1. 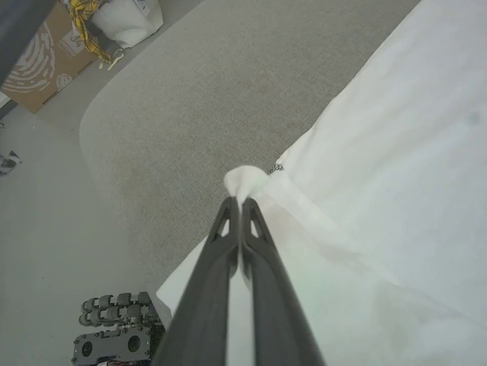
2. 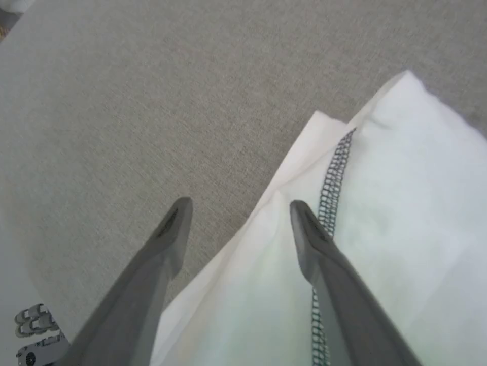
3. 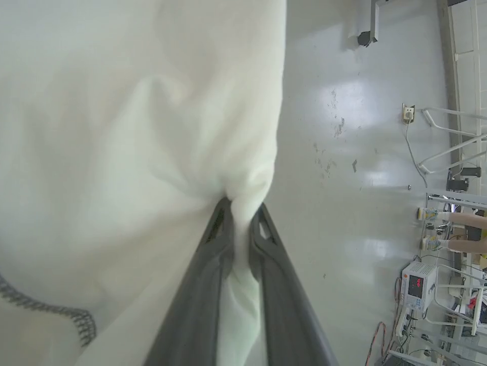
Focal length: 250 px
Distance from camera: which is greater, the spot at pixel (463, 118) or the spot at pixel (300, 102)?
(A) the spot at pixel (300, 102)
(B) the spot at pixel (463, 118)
B
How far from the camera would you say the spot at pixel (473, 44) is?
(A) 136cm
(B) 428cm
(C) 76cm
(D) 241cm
D
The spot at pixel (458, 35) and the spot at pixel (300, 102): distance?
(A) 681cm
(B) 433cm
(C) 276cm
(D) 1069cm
C
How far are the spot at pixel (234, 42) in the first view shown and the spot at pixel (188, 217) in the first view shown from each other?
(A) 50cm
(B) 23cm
B
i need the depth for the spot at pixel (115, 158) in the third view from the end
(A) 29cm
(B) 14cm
A
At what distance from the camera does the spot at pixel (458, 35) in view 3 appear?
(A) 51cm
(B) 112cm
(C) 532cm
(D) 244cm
D
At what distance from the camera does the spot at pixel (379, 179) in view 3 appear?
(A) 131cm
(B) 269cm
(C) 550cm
A
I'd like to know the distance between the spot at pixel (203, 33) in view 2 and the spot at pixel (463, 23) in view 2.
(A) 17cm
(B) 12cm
A
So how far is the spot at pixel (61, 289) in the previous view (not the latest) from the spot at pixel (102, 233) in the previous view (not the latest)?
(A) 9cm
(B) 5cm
B
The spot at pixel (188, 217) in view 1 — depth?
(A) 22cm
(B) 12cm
A
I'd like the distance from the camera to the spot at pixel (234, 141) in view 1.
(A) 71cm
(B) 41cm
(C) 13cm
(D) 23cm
D
